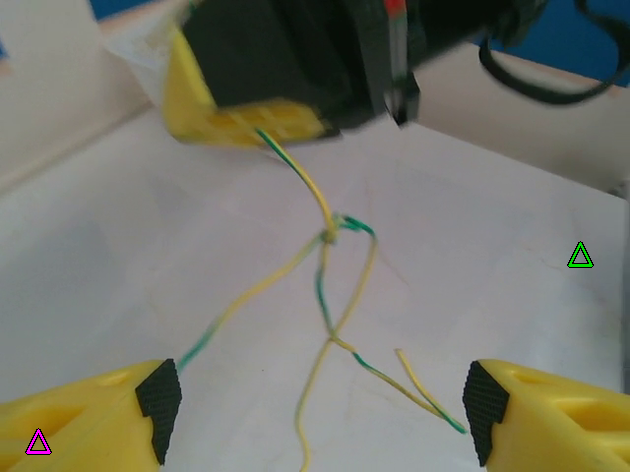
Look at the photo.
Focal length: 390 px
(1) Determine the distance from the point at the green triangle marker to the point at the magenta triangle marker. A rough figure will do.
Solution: 56 centimeters
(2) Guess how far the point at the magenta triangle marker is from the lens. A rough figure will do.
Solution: 6 centimeters
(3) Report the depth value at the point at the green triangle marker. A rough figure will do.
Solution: 48 centimeters
